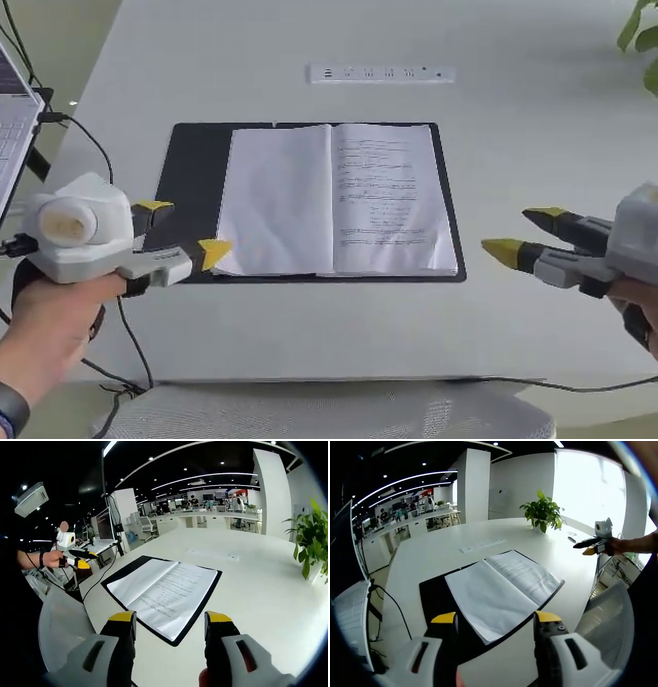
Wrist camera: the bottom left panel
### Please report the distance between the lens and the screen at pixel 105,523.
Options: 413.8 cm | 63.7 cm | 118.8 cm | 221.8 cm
63.7 cm

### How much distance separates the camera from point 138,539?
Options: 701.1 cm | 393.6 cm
393.6 cm

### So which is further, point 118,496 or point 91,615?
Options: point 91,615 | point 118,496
point 118,496

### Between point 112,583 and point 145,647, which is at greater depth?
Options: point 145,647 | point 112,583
point 112,583

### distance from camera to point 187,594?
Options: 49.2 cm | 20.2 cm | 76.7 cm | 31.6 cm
31.6 cm

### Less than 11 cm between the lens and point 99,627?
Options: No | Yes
No

